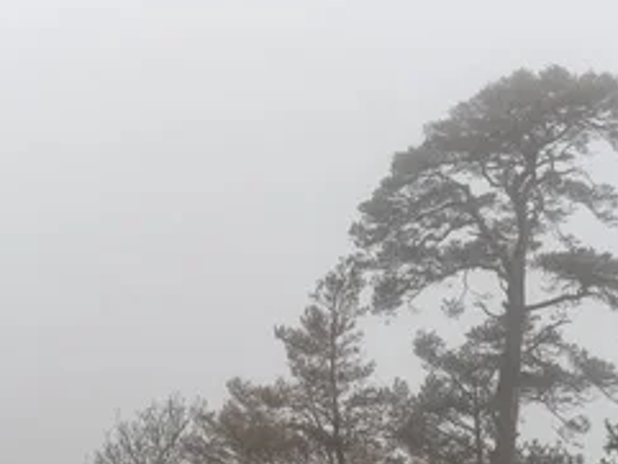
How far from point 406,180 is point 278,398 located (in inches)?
354

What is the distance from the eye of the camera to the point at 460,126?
105 feet

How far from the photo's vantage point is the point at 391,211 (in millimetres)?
32884

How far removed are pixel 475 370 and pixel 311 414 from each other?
622 centimetres

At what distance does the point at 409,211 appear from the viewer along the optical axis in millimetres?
32792

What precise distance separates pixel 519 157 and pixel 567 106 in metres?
2.18

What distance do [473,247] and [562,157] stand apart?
13.4 ft

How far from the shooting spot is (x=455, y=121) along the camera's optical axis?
1270 inches

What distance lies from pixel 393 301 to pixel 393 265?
1197mm

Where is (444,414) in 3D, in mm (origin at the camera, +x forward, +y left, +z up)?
(32068, -4318, -5835)

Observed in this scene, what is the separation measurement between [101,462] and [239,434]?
5.24 m

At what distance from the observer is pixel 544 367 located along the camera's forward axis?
1252 inches

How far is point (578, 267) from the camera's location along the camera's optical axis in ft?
102

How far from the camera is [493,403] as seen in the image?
1249 inches

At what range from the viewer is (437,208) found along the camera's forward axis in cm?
3265

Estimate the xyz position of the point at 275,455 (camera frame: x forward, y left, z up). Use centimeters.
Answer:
(3471, 119, -781)

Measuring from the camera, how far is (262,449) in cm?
3455

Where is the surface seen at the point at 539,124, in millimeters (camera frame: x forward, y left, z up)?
(31603, -7250, 3391)
